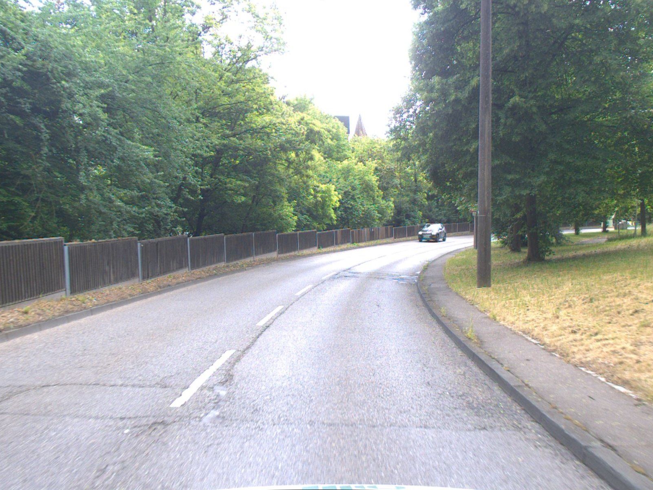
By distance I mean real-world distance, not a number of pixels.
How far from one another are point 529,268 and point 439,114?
562 centimetres

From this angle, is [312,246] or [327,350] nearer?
[327,350]

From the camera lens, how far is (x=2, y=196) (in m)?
16.1

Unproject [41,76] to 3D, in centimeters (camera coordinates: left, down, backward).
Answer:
(761, -427, -1746)

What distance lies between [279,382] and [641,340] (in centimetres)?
467

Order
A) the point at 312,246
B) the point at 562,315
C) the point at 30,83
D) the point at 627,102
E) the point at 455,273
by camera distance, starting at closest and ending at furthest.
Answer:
the point at 562,315, the point at 30,83, the point at 627,102, the point at 455,273, the point at 312,246

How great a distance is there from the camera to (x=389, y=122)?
22464mm

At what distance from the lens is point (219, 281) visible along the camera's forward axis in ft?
67.5

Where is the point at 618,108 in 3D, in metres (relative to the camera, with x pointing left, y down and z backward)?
(-9.37, -4.19, -21.23)

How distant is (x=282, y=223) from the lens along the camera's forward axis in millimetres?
38219

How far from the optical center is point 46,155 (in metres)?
18.7

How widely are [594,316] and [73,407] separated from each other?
8176 millimetres

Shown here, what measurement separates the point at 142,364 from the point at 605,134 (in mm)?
22581

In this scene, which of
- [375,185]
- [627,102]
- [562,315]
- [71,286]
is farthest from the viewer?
[375,185]

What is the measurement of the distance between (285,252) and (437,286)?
15.2 metres

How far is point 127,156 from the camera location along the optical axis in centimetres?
1753

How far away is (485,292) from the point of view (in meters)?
16.0

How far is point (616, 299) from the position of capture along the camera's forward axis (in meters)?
11.4

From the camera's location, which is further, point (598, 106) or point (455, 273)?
point (455, 273)

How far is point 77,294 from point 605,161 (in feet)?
70.0

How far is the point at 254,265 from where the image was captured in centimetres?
2687

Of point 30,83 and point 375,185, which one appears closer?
point 30,83

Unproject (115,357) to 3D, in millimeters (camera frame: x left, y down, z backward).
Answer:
(2692, 1360, -8375)
